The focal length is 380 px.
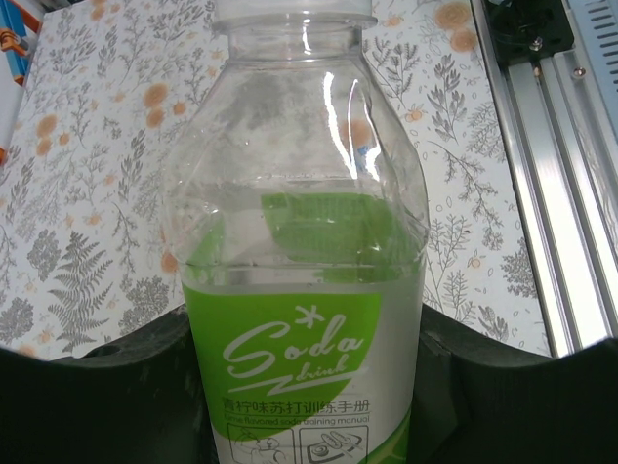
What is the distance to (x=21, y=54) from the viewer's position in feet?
2.288

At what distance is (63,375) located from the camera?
4.2 cm

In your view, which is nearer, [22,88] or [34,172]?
[34,172]

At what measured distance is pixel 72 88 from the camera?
1.993 feet

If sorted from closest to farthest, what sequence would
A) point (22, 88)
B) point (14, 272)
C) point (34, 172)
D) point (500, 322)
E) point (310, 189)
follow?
point (310, 189) → point (500, 322) → point (14, 272) → point (34, 172) → point (22, 88)

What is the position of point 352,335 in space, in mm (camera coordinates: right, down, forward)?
(9, 20, 74)

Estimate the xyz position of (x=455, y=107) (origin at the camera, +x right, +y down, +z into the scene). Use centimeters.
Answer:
(15.4, -13.1, 40.2)

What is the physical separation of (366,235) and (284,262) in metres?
0.016

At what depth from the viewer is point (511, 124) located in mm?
379

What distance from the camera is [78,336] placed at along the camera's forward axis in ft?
1.476

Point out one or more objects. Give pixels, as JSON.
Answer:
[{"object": "clear bottle", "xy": [303, 291]}]

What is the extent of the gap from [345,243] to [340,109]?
0.026 metres

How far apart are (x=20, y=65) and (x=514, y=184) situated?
837mm

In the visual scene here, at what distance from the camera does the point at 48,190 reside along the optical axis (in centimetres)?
54.7

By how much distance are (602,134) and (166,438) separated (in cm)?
42.9

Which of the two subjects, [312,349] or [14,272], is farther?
[14,272]

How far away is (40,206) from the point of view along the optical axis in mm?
541

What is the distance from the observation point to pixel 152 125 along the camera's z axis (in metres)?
0.525
